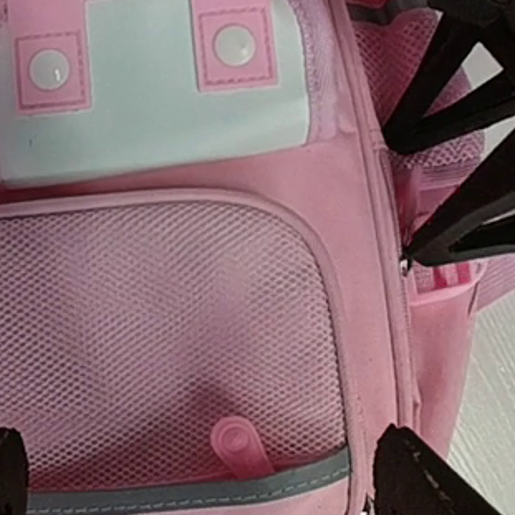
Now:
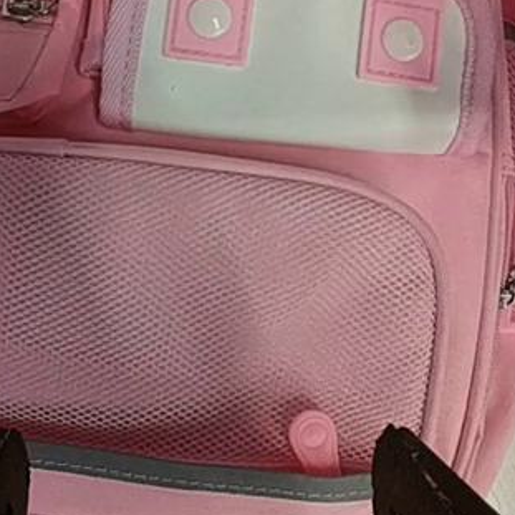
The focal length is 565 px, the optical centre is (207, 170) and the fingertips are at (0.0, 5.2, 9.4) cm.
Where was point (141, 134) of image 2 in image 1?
[13, 191]
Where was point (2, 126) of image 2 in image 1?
out of view
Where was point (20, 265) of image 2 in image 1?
out of view
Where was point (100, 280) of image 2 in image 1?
[1, 333]
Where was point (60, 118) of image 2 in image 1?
out of view
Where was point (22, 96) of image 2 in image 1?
out of view
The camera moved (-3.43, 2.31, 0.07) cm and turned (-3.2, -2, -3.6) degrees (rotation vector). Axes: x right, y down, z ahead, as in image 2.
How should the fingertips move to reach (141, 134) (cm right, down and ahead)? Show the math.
Same point in image 1: (13, 191)
Lens distortion: too large to triangulate
Depth: about 16.9 cm
Right of the camera = (x - centre x) * depth / focal length = (141 - 207) * 16.9 / 565 = -2.0 cm
Down from the camera = (y - centre y) * depth / focal length = (134 - 170) * 16.9 / 565 = -1.1 cm
From the fingertips = (right, down, depth) - fingertips = (-2.0, -1.1, 16.9) - (0.0, 5.2, 9.4) = (-2.0, -6.3, 7.5) cm
Between the fingers? no
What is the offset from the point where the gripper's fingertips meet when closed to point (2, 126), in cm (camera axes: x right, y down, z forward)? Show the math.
Same point in image 1: out of view, so can't triangulate
Depth: about 16.5 cm
Right of the camera: about -6.3 cm
Down from the camera: about -1.3 cm
From the fingertips = (right, down, depth) - fingertips = (-6.3, -1.3, 16.5) - (0.0, 5.2, 9.4) = (-6.3, -6.5, 7.1) cm
Between the fingers? no
